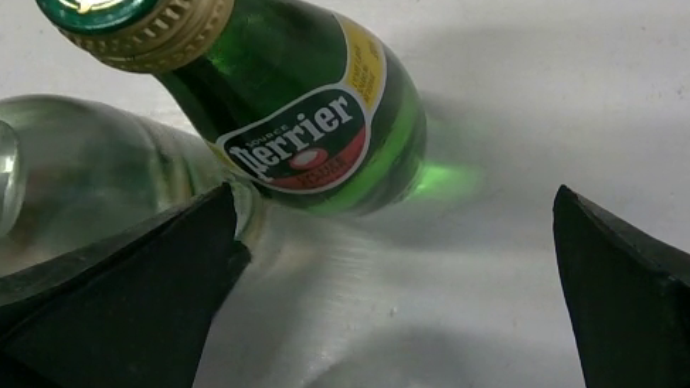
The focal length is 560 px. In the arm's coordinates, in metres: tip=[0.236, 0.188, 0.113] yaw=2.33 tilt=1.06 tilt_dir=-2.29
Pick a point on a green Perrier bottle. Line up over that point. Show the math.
Green Perrier bottle: pixel (293, 102)
Going straight down, the gripper lands at: (439, 218)
Gap right in the picture ≈ -0.017 m
Gap up in the picture ≈ 0.021 m
Picture right, in the arm's axes = (cos(yaw), sin(yaw)) = (cos(2.33), sin(2.33)) = (-0.688, 0.725)
Picture up, in the arm's axes = (-sin(yaw), cos(yaw)) = (-0.725, -0.688)
Move = gap right * picture right + gap up * picture up = -0.017 * (-0.688, 0.725) + 0.021 * (-0.725, -0.688) = (-0.004, -0.027) m
New position = tip + move = (0.236, 0.188) + (-0.004, -0.027) = (0.232, 0.161) m
Distance to move = sqrt((-0.004)^2 + (-0.027)^2) = 0.027 m
Lined up before the move (within 0.02 m)? 0.027 >= 0.02, so no
